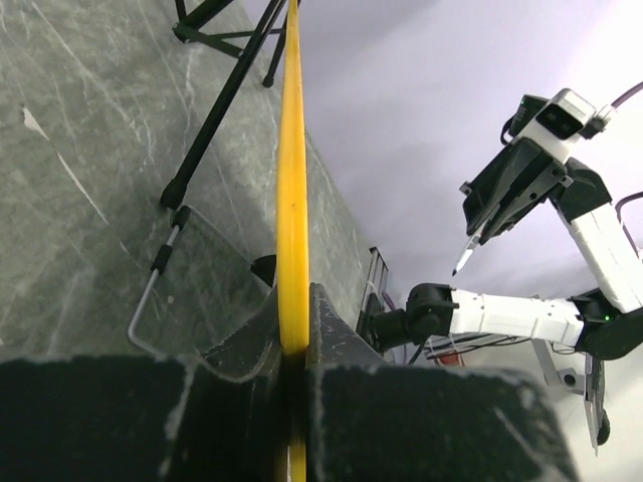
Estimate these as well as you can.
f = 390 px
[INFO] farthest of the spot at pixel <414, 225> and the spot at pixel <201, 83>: the spot at pixel <414, 225>
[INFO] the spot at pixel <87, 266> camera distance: 0.270 m
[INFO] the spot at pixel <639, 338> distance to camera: 0.565 m
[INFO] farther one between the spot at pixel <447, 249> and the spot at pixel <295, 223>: the spot at pixel <447, 249>
